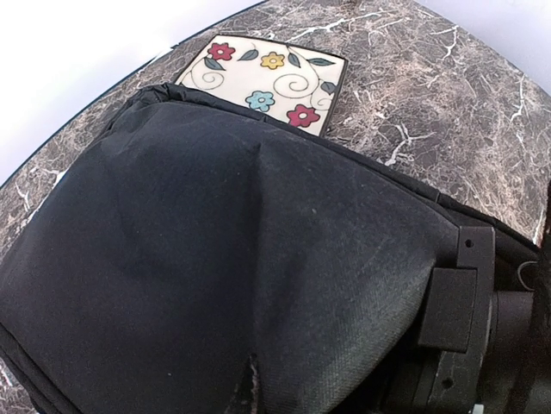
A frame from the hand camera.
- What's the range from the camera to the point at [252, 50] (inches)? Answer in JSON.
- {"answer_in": 15.2}
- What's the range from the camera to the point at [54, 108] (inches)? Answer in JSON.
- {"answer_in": 14.2}
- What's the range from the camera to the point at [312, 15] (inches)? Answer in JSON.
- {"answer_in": 17.7}
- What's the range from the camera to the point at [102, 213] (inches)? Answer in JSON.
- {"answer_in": 6.3}
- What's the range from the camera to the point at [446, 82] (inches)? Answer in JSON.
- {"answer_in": 14.7}
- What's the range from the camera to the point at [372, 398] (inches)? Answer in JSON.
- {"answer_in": 2.8}
